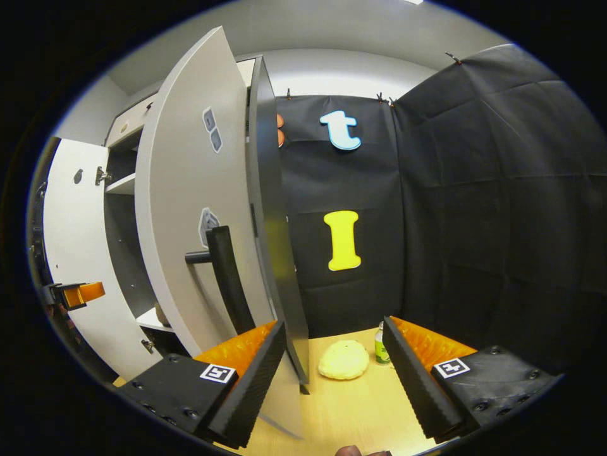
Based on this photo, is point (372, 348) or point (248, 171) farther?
point (372, 348)

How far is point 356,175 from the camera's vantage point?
1010 millimetres

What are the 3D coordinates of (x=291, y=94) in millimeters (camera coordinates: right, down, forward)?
(-102, -901, 962)

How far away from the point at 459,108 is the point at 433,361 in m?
0.937

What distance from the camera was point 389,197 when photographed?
103.1cm

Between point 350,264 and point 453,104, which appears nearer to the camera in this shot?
point 453,104

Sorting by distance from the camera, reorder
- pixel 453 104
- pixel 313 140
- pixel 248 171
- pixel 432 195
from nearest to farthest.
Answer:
pixel 248 171 < pixel 453 104 < pixel 432 195 < pixel 313 140

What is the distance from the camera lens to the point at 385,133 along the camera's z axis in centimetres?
100.8

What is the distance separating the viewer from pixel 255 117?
33.3 centimetres

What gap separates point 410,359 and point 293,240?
0.915 meters

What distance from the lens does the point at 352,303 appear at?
105.2cm

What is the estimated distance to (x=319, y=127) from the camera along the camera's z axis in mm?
978

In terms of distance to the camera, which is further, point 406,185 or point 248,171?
point 406,185

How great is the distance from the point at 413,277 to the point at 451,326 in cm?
39.9

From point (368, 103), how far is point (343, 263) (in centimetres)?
111.6

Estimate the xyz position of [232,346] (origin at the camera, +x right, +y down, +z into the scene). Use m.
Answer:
(-0.046, 0.081, 0.100)

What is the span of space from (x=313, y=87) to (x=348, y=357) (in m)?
1.556

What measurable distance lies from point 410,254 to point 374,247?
216 millimetres

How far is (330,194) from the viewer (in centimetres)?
100.2

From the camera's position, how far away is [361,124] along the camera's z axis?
3.276ft

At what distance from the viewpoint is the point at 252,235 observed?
0.339 m

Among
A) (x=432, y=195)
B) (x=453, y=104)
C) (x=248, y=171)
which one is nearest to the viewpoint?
(x=248, y=171)

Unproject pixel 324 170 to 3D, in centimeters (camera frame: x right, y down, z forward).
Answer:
(10.2, -33.5, 99.2)
